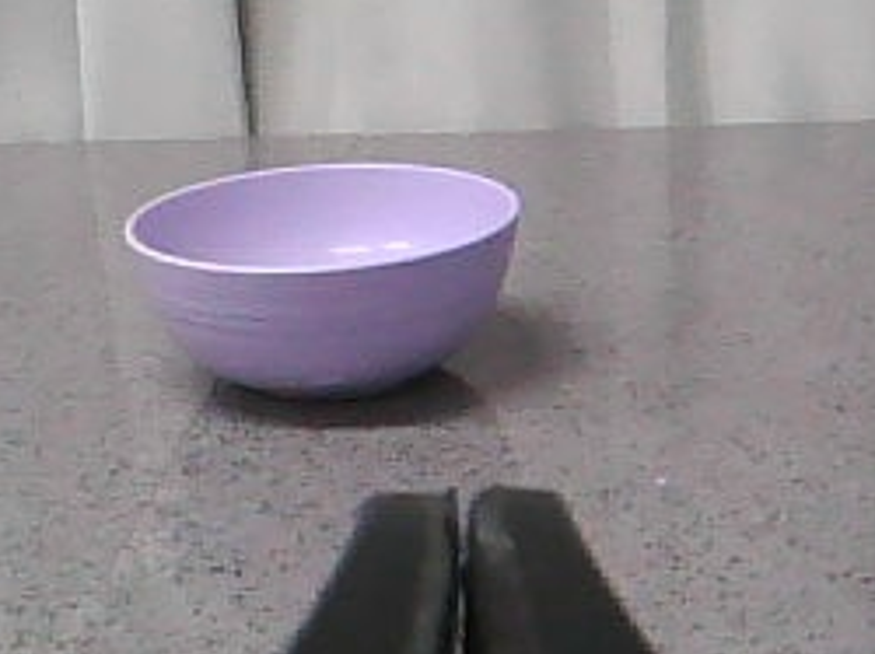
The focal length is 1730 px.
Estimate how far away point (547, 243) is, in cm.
74.9
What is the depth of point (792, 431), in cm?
53.5
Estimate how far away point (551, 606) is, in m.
0.10
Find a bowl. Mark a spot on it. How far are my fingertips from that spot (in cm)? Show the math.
Where the fingertips would meet: pixel (464, 614), depth ≈ 12.0 cm
Bowl: pixel (302, 278), depth ≈ 52.3 cm
Ahead = object depth − fingertip depth = 52.3 − 12.0 = 40.3 cm
Right of the fingertips ≈ -4.9 cm
Down from the fingertips ≈ -0.1 cm
Straight-line distance = √(ahead² + right² + down²) = √(40.3² + (-4.9)² + (-0.1)²) = 40.6 cm
